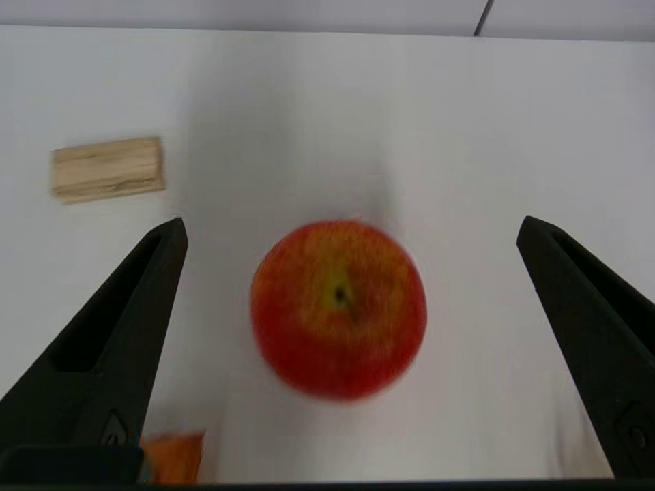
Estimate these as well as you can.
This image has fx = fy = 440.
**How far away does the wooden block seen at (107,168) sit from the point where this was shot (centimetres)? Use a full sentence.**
The distance from the camera to the wooden block seen at (107,168) is 25.7 centimetres.

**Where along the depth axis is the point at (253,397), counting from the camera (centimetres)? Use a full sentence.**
The z-distance from the camera to the point at (253,397) is 22.8 centimetres.

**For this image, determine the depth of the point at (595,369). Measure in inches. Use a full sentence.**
Relative to the camera, the point at (595,369) sits at a depth of 3.5 inches.

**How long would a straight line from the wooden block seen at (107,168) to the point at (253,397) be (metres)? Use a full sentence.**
The distance of the wooden block seen at (107,168) from the point at (253,397) is about 0.157 metres.

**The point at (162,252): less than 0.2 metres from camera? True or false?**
True

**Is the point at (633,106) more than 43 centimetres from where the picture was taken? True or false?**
False

